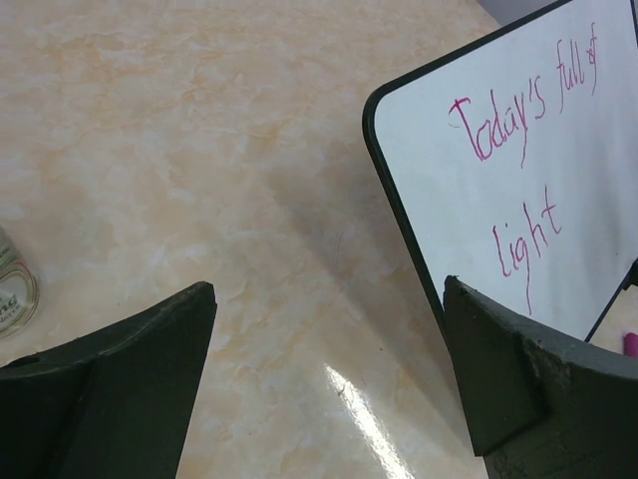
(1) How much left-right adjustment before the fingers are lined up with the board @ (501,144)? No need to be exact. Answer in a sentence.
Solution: Seen from the wrist camera, the board @ (501,144) is offset from the fingertips by 13 centimeters to the right.
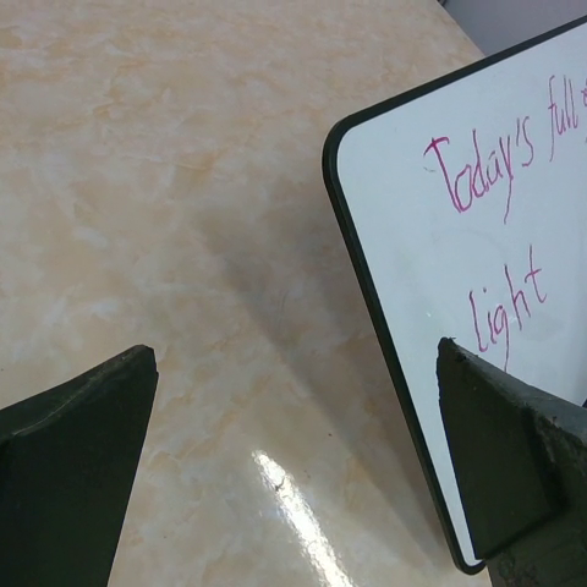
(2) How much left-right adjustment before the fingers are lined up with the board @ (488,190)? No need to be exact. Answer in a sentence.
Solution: Seen from the wrist camera, the board @ (488,190) is offset from the fingertips by 12 centimeters to the right.
